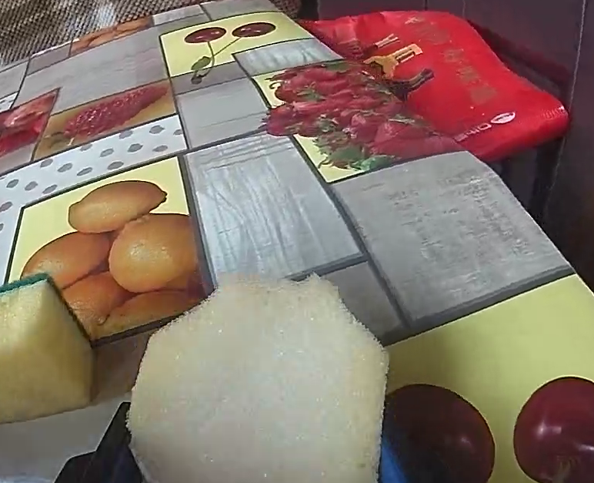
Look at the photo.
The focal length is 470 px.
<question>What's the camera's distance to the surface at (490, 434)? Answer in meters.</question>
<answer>0.121 m</answer>
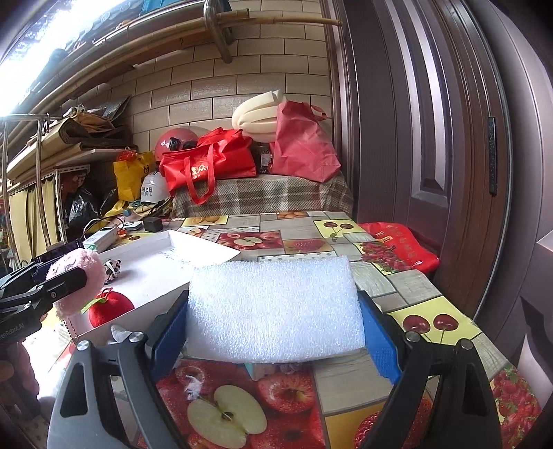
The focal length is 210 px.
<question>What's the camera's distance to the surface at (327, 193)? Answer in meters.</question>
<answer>0.770 m</answer>
